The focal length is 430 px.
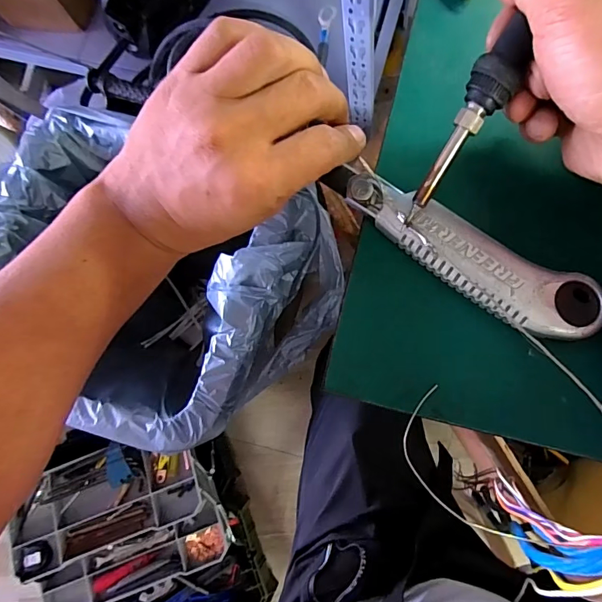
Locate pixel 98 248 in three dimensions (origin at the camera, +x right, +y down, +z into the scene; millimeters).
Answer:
(-95, -25, 221)

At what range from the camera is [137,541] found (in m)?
0.911

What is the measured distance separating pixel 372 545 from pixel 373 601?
0.164 feet

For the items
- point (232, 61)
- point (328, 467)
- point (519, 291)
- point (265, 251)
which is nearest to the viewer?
point (232, 61)

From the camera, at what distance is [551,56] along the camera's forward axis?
0.161 m

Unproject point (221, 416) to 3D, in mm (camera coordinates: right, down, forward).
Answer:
(-96, 145, 559)

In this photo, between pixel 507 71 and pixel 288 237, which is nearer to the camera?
pixel 507 71

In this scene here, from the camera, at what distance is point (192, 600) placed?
37.71 inches

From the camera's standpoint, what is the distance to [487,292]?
0.210 metres

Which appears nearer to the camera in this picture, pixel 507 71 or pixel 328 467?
pixel 507 71

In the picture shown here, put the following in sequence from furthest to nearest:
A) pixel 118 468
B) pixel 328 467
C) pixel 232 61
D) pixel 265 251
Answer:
pixel 118 468, pixel 265 251, pixel 328 467, pixel 232 61

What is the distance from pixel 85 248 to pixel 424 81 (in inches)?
8.33

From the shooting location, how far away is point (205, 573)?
3.127 feet

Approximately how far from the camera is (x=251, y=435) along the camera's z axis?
1.054 metres

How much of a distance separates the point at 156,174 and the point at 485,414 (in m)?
0.204

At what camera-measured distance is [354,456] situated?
47.7 cm

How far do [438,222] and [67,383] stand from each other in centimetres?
20.2

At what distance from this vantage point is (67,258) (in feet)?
0.717

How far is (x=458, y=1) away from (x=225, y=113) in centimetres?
18.0

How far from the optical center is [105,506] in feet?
2.968

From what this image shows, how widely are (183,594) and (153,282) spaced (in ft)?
3.213

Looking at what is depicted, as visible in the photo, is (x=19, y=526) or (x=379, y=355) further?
(x=19, y=526)

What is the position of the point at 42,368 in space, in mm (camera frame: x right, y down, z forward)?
(-116, 31, 215)
